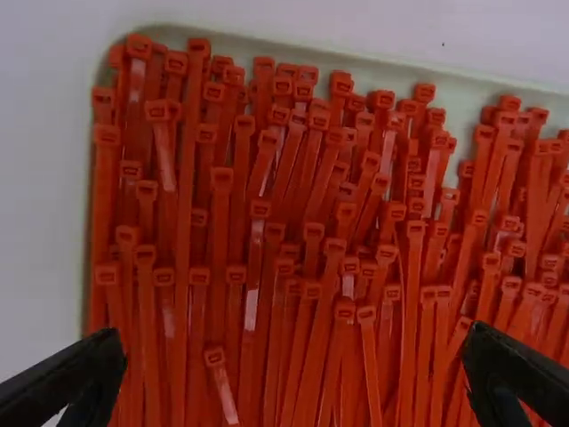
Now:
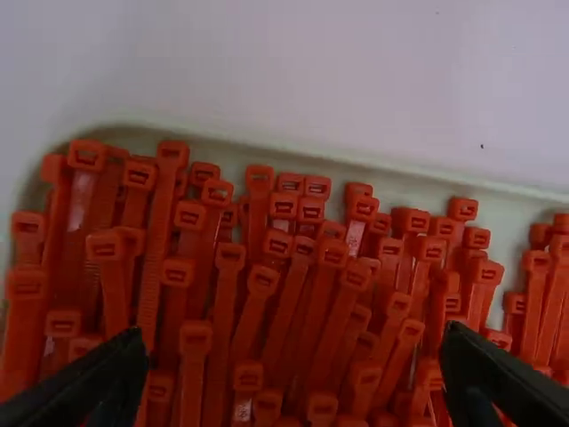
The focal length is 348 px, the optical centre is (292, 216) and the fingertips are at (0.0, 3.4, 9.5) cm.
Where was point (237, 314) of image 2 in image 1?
[251, 164]
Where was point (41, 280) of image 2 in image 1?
[116, 133]
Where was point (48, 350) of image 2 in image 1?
[120, 185]
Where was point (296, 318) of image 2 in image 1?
[294, 171]
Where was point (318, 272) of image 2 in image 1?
[309, 136]
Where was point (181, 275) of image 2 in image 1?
[209, 134]
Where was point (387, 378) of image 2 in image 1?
[363, 217]
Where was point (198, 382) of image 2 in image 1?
[225, 211]
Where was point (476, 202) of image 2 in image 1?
[434, 86]
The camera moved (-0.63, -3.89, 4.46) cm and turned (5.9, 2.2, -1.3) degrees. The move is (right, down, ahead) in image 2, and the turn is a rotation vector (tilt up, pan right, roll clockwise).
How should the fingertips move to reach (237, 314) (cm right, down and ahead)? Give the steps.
Same point in image 1: (251, 164)
Lens distortion: small
With the camera's turn undone = (251, 164) rotated by (-5.9, -2.2, 1.3) degrees = (239, 199)
Disparity in y = 199 - 314 = -115 px
Pixels from centre = 199 - 216 = -17 px
Depth = (focal length * move down - pixels from centre * move ahead) / disparity = (348 * (-3.89) - (-17) * 4.46) / (-115) = (-1353.72 - (-75.82)) / (-115) = -1277.9 / (-115) = 11.1 cm
Right of the camera = (x - centre x) * depth / focal length = (237 - 292) * 11.1 / 348 = -1.8 cm
Down from the camera = (y - centre y) * depth / focal length = (314 - 216) * 11.1 / 348 = 3.1 cm
From the fingertips = (right, down, depth) - fingertips = (-1.8, 3.1, 11.1) - (0.0, 3.4, 9.5) = (-1.8, -0.3, 1.6) cm
Between the fingers? no
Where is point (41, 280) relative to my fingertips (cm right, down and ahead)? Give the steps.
Same point in image 1: (116, 133)
Lens distortion: small
With the camera's turn undone = (116, 133) rotated by (-5.9, -2.2, 1.3) degrees = (104, 165)
Disparity in y = 165 - 280 = -115 px
Pixels from centre = 165 - 216 = -51 px
Depth = (focal length * move down - pixels from centre * move ahead) / disparity = (348 * (-3.89) - (-51) * 4.46) / (-115) = (-1353.72 - (-227.46)) / (-115) = -1126.26 / (-115) = 9.8 cm
Right of the camera = (x - centre x) * depth / focal length = (41 - 292) * 9.8 / 348 = -7.1 cm
Down from the camera = (y - centre y) * depth / focal length = (280 - 216) * 9.8 / 348 = 1.8 cm
From the fingertips = (right, down, depth) - fingertips = (-7.1, 1.8, 9.8) - (0.0, 3.4, 9.5) = (-7.1, -1.6, 0.3) cm
Between the fingers? no
